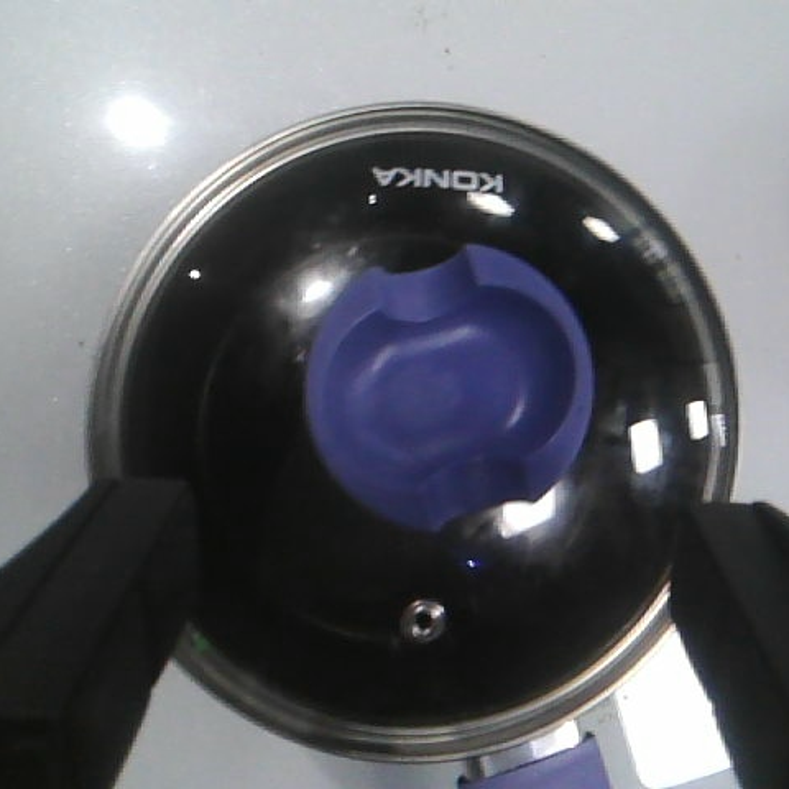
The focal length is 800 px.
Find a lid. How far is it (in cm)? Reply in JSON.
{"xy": [413, 319], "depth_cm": 17.4}
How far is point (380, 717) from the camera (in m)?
0.20
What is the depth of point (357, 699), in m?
0.20
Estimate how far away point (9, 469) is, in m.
0.29
